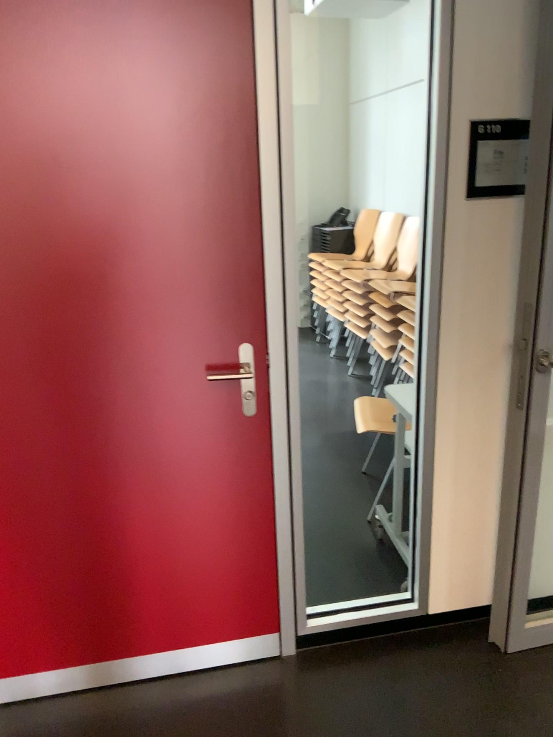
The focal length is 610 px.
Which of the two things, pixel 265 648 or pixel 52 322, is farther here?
pixel 265 648

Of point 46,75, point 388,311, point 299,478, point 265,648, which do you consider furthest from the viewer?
point 388,311

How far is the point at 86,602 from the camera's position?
1.92 metres

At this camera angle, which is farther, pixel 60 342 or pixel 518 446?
pixel 518 446

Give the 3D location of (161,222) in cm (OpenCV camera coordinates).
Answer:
(-30, -37, 163)

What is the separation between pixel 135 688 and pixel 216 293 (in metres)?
1.32

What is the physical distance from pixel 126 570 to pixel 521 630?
1.33 meters

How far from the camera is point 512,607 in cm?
204

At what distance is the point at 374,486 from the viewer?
3092mm

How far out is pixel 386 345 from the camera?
11.7ft

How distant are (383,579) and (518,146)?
167 centimetres

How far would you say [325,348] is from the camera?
3639 millimetres

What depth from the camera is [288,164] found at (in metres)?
1.68

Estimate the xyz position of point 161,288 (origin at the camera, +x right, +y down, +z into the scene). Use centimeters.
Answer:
(-31, -20, 168)

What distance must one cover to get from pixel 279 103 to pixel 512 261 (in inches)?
33.0

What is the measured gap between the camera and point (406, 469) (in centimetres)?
218

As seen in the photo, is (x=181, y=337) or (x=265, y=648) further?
(x=265, y=648)

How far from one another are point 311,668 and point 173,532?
0.67 m

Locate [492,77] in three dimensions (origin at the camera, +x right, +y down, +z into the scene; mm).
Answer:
(597, -777, 1689)

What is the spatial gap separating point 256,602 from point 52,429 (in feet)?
2.94

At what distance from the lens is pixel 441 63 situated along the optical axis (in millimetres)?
1665

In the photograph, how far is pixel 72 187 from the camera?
157 cm

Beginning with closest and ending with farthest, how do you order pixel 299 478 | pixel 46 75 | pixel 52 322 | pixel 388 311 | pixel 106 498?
pixel 46 75 < pixel 52 322 < pixel 106 498 < pixel 299 478 < pixel 388 311
